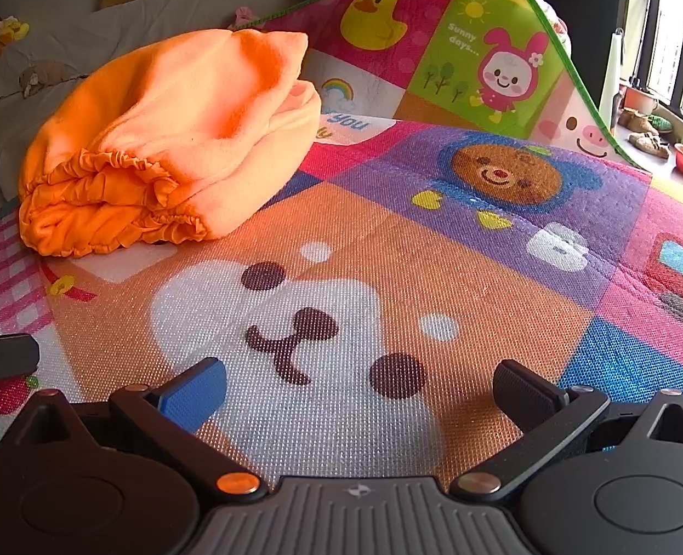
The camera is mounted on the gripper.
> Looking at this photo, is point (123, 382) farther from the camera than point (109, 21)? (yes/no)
No
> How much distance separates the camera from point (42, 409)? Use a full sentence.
Seen from the camera, point (42, 409) lies at a depth of 66 millimeters.
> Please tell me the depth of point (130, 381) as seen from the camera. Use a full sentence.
Measured from the camera, point (130, 381) is 149 millimeters away.
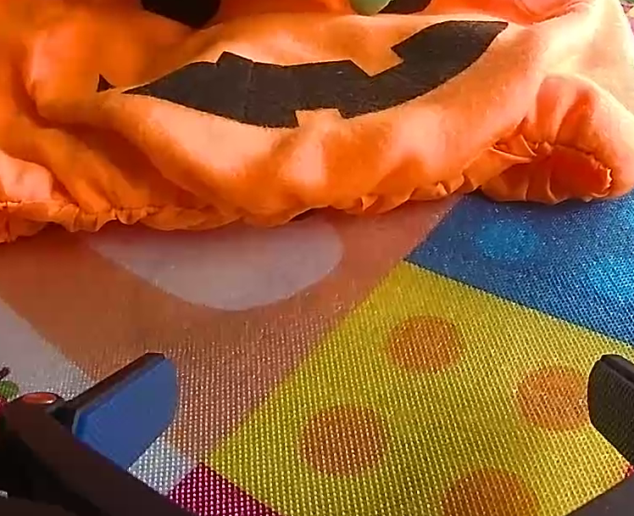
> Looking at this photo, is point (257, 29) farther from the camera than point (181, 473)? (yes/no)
Yes
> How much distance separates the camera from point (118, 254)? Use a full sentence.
Seen from the camera, point (118, 254) lies at a depth of 217 millimeters.
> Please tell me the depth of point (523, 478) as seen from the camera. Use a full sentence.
Measured from the camera, point (523, 478) is 138 millimeters away.
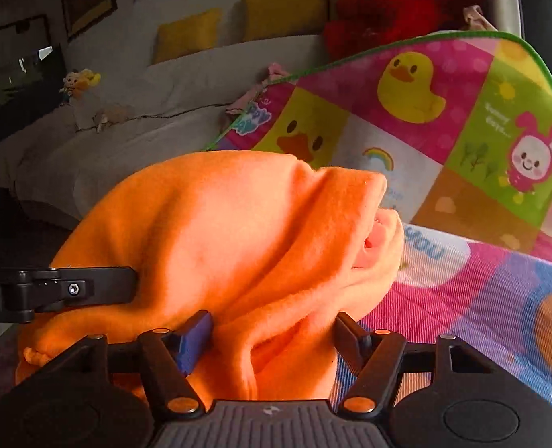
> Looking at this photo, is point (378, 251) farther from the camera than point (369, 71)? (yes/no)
No
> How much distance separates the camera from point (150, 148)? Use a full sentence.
Seen from the camera, point (150, 148) lies at a depth of 847 millimeters.
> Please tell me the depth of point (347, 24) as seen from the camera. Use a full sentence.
Measured from the camera, point (347, 24) is 821 millimeters away.
